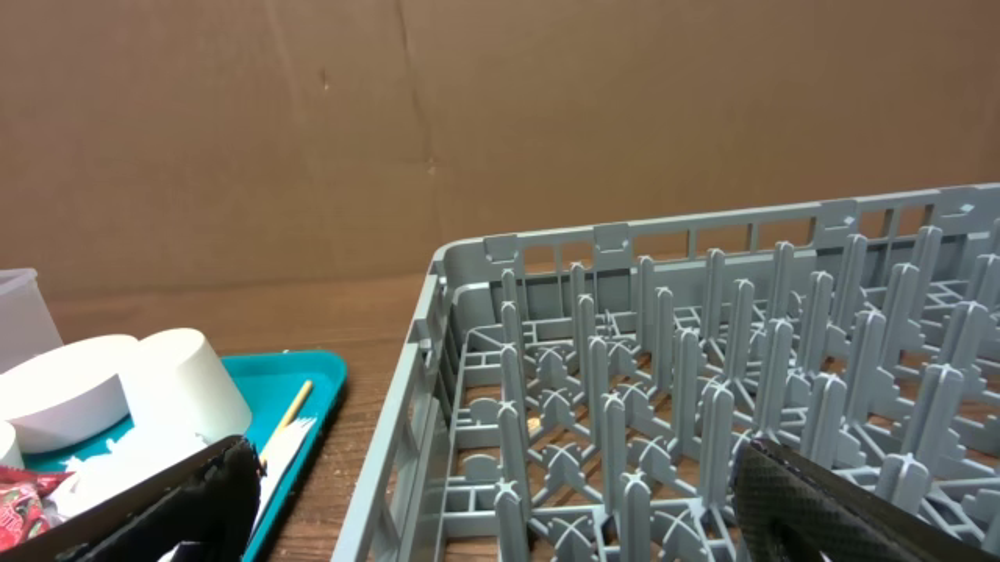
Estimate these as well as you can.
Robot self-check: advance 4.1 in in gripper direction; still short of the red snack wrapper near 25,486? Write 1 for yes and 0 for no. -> 1
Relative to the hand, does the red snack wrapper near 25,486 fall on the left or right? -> left
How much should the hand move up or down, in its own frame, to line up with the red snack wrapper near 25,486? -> down by 6.4 in
